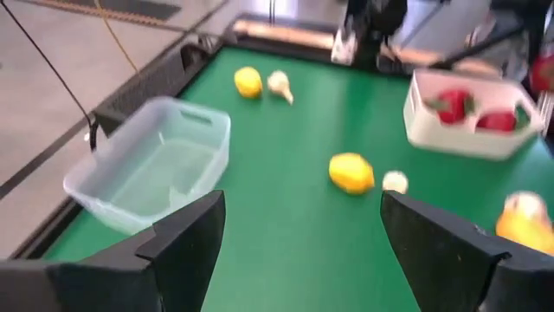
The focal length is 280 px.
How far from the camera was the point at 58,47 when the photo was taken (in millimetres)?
2532

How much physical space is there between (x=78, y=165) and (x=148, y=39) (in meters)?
2.823

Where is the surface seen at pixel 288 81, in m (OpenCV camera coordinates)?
(0.022, -0.182, 0.655)

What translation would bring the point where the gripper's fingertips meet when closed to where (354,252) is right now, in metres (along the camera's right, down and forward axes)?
(0.090, 0.105, 0.262)

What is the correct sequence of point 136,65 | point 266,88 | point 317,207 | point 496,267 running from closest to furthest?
1. point 496,267
2. point 317,207
3. point 266,88
4. point 136,65

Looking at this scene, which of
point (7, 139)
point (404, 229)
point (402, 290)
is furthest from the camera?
point (7, 139)

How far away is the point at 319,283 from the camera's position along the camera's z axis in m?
0.342

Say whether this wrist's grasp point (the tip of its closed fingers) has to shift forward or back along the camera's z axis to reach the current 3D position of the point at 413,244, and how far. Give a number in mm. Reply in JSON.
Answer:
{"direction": "back", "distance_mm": 22}

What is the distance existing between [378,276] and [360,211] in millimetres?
95

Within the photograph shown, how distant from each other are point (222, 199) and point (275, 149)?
395mm

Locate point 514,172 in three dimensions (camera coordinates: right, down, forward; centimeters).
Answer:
(41.1, 2.4, 48.4)

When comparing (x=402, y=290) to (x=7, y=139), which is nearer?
(x=402, y=290)

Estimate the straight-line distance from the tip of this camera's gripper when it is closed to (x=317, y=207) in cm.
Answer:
31.7

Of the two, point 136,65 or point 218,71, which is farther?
point 136,65

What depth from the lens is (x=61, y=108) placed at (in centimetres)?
190.0

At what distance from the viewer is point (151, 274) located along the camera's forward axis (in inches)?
2.32

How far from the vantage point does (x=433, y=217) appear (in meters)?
0.080

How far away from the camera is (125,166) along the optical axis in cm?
42.2

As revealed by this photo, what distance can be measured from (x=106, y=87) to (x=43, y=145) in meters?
0.662

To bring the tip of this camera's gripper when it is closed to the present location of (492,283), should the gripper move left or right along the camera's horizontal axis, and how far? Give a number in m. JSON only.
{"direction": "right", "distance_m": 0.035}

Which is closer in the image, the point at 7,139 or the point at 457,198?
the point at 457,198

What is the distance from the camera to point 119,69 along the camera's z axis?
230.9 centimetres

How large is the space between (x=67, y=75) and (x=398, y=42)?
8.159 feet

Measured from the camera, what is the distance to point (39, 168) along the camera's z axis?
5.016ft

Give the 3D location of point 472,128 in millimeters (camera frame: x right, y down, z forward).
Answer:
(335, -53, 482)

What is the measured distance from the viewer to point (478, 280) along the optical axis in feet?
0.205

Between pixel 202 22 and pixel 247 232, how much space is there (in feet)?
10.388
